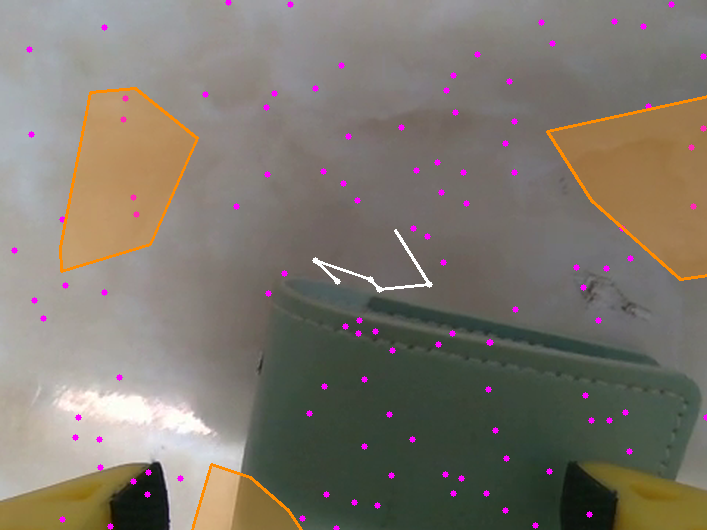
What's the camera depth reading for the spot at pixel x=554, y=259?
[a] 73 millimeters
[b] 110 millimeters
[b]

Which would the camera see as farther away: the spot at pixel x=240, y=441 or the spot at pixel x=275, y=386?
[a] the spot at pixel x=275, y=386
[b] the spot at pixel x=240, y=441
[b]

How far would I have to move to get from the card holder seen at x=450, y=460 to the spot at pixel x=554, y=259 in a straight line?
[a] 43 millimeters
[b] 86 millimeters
[a]

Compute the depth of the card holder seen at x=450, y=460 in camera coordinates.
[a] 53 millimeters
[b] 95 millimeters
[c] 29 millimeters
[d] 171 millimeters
[b]

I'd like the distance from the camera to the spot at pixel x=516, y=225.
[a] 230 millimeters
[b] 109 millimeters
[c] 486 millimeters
[b]

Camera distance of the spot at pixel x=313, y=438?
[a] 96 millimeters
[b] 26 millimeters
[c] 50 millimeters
[a]

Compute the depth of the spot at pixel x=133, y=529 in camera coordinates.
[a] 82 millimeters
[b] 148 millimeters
[a]

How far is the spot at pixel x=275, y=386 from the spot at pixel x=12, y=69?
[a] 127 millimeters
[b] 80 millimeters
[b]

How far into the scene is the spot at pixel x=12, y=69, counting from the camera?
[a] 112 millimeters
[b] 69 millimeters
[a]

